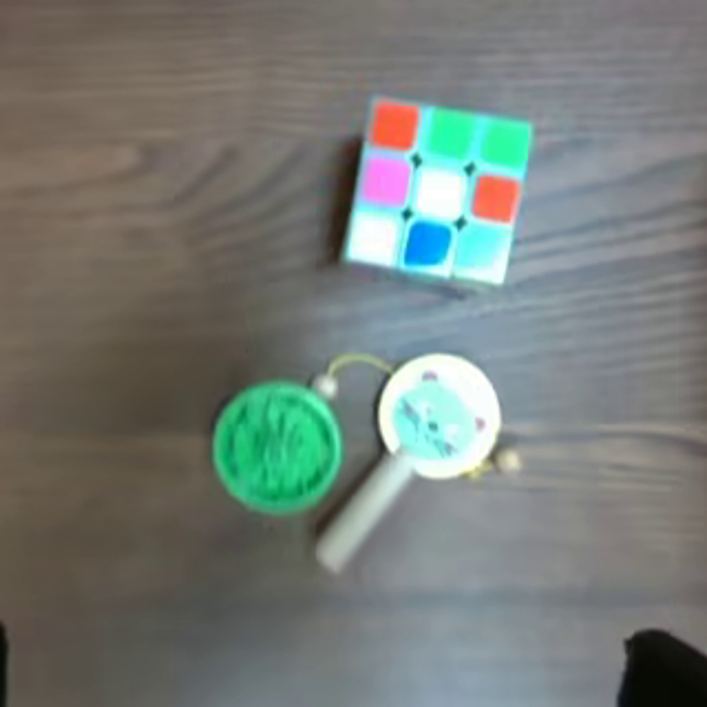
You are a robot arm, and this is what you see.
Q1. If x runs from the photo's left edge rightward, is the green round toy's x minus the colourful puzzle cube at (445, 155)'s x positive?
A. yes B. no
A1. B.

Q2. Sweeping across the image from its left edge, which of the green round toy or the colourful puzzle cube at (445, 155) would the gripper draw level with first?
A. the green round toy B. the colourful puzzle cube
A2. A.

Q3. In a y-up frame laid over the photo, is the y component of the offset vector from the green round toy toward the colourful puzzle cube at (445, 155) positive or negative?
A. negative B. positive
A3. B.

